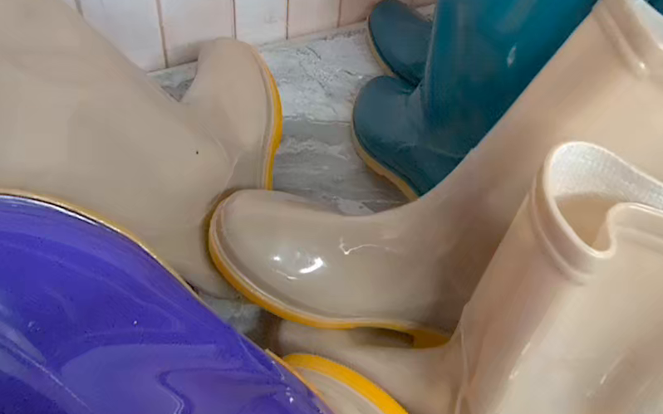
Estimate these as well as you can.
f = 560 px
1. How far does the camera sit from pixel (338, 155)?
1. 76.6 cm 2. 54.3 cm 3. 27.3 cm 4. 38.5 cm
2
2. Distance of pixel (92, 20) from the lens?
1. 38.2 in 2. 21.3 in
2
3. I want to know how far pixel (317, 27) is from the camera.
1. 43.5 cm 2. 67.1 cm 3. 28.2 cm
2
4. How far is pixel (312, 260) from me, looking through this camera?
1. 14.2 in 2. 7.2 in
1
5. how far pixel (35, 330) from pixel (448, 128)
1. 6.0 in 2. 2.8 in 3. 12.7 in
3
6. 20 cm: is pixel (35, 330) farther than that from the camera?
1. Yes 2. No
1
